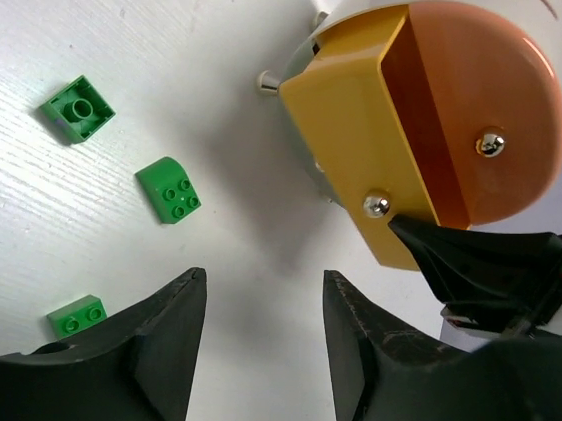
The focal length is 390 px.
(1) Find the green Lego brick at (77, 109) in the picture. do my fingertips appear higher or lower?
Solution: Lower
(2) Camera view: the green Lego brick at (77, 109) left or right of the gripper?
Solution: Left
